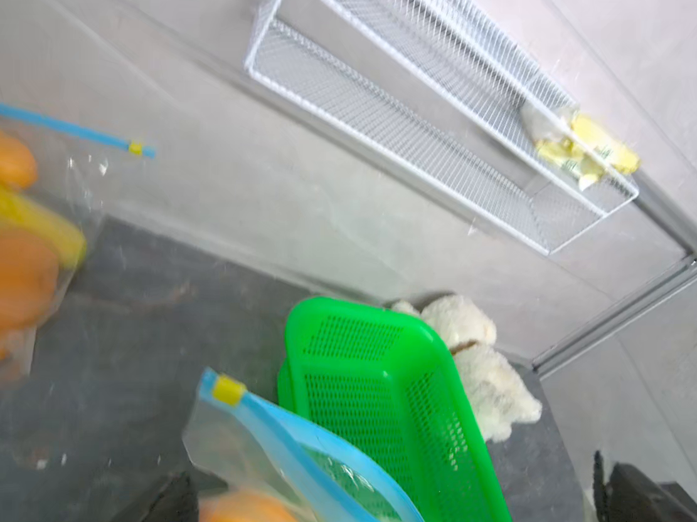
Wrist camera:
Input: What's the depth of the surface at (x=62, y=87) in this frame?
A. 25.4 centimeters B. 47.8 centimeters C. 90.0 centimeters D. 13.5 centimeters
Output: B
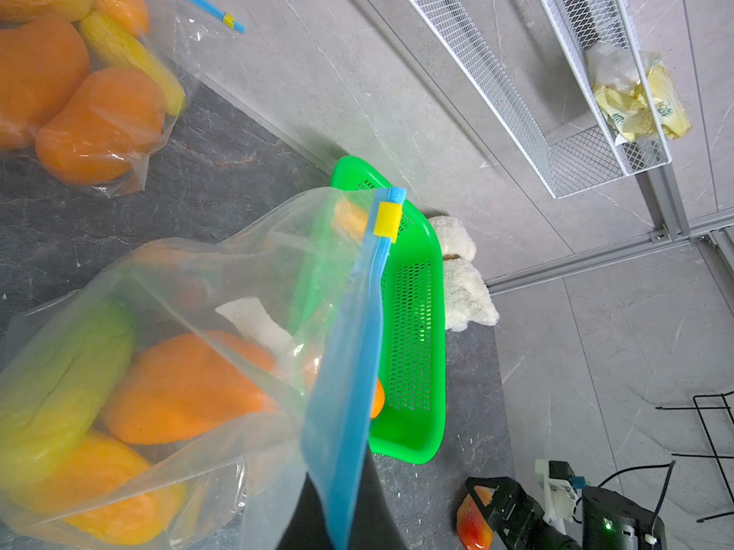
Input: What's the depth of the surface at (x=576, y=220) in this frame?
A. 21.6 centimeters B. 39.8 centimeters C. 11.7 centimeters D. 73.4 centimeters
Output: D
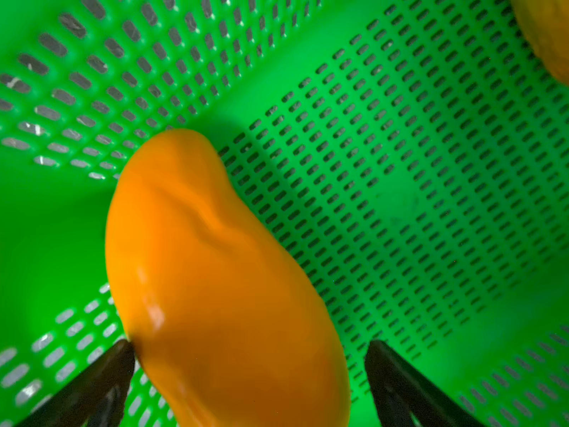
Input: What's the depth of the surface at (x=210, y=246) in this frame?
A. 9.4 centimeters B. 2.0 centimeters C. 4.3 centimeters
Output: A
